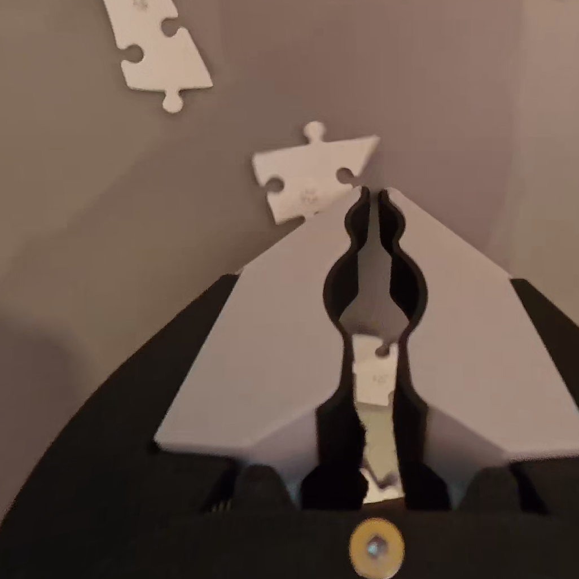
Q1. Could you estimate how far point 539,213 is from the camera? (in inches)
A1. 5.6 in.

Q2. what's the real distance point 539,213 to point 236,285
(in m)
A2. 0.110 m.

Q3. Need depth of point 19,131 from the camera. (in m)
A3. 0.158 m.

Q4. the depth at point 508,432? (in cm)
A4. 6.4 cm.

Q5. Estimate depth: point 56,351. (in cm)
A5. 18.3 cm.

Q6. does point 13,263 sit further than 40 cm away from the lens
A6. Nope.

